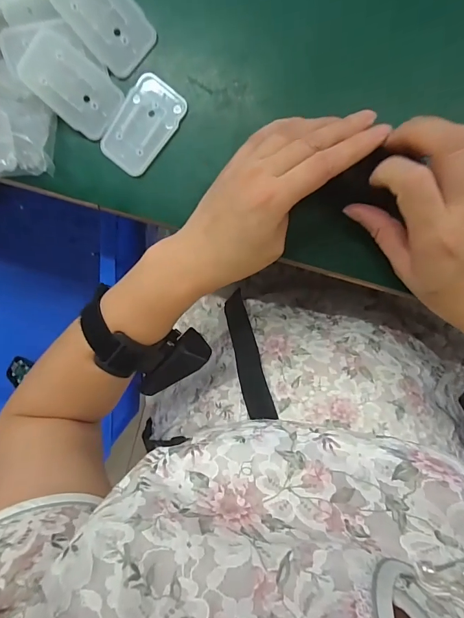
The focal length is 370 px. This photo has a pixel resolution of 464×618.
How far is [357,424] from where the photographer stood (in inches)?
11.54

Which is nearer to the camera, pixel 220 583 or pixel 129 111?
pixel 220 583

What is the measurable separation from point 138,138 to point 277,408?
0.24 meters

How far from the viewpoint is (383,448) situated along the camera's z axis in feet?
0.73

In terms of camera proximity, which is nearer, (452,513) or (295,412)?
(452,513)

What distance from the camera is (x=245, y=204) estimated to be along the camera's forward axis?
0.23m

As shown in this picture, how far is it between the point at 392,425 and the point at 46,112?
14.32 inches

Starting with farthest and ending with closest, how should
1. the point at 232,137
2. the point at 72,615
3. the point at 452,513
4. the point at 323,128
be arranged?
1. the point at 232,137
2. the point at 323,128
3. the point at 452,513
4. the point at 72,615

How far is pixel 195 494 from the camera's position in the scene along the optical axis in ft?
0.66

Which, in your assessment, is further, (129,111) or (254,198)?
(129,111)

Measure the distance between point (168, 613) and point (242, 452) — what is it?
3.29 inches

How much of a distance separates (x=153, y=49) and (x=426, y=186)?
8.76 inches

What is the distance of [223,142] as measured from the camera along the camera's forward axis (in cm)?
28.5

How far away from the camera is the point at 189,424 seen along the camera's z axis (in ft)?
1.14

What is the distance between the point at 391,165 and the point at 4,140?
0.899 feet

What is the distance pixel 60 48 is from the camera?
0.26 meters

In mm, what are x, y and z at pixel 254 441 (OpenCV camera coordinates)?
(13, 80, 223)

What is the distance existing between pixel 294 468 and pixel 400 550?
6.4cm

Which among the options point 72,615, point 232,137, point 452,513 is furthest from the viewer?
point 232,137

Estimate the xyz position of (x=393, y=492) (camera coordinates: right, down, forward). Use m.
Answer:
(0.089, 0.102, 0.207)

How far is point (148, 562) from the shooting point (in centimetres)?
15.6

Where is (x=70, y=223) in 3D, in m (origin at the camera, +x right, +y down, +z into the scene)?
(-0.255, -0.135, 0.573)

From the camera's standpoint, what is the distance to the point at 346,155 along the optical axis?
0.23 meters
